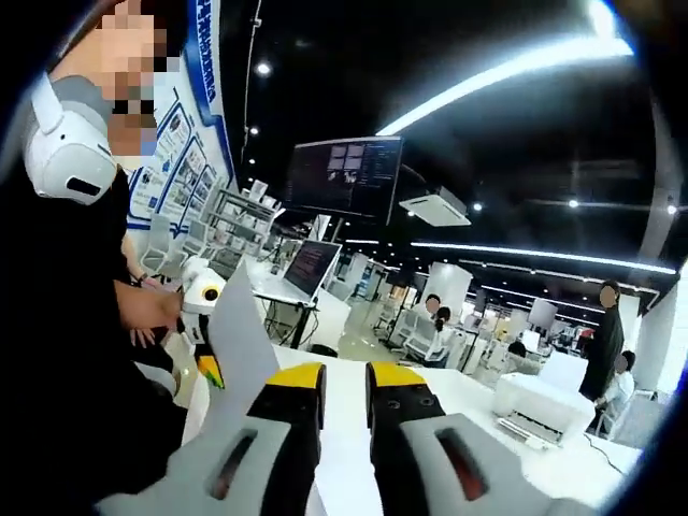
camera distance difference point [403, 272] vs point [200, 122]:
3.2 m
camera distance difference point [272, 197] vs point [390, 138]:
4.3 m
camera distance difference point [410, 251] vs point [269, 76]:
3.2 m
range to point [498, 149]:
1.8 m
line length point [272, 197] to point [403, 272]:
3.5 m
